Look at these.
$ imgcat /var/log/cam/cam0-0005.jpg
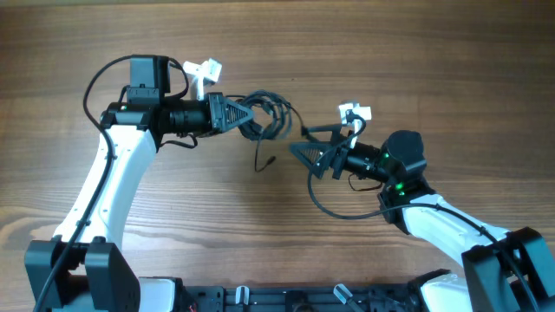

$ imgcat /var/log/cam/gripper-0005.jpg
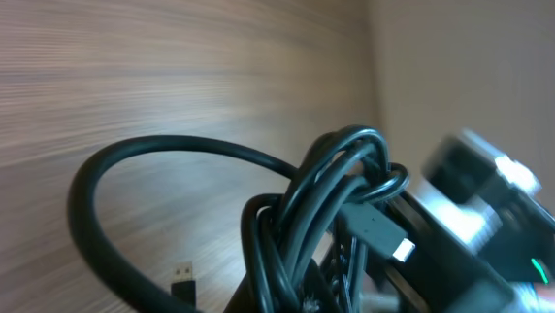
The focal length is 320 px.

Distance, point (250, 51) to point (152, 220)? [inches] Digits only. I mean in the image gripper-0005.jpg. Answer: 9.6
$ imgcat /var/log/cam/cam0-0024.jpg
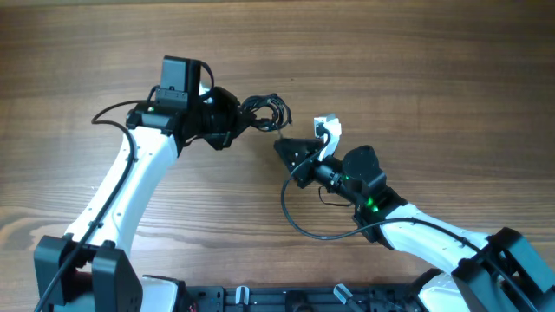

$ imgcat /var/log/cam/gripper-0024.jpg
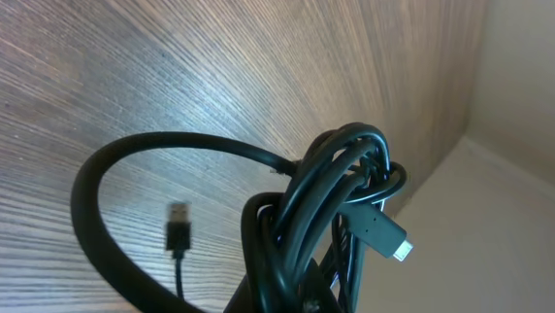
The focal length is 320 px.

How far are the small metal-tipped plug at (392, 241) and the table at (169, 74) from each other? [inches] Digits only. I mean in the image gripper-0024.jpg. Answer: 6.8
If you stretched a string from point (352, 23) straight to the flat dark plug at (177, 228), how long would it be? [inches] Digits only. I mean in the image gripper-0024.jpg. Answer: 10.3
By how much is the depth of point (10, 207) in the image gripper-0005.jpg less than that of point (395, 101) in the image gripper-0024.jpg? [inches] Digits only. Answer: 10.2
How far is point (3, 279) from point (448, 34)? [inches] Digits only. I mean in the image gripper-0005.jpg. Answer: 35.7
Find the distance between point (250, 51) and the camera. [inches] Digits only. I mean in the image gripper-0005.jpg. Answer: 16.2
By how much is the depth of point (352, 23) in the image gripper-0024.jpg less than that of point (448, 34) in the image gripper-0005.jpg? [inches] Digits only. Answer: 18.3
